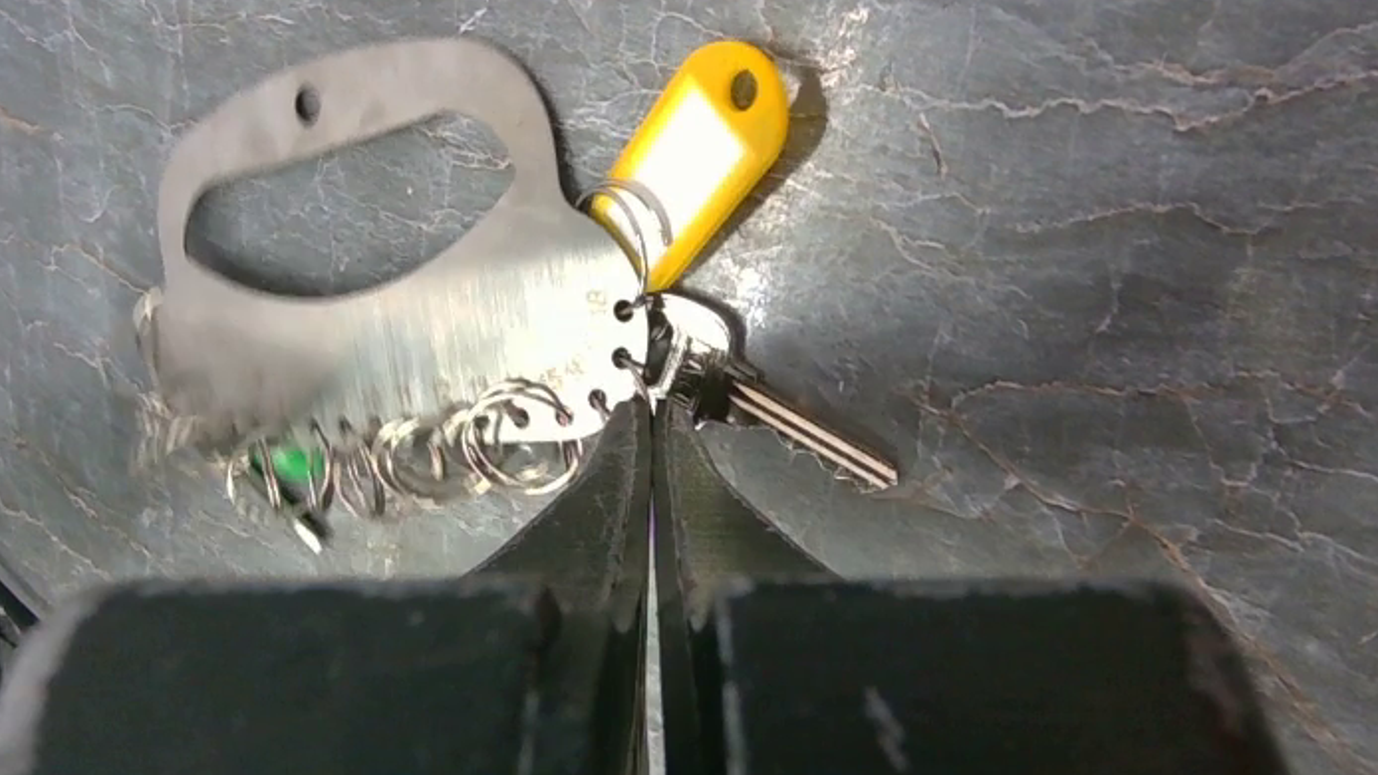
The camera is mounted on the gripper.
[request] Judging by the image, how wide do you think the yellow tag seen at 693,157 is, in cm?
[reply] 2.1 centimeters
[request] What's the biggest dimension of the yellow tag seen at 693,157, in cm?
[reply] 4.0 centimeters
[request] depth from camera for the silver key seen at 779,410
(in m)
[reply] 0.147 meters
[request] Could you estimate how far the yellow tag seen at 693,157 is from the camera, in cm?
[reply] 13.4 centimeters
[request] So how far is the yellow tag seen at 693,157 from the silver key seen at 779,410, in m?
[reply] 0.045 meters
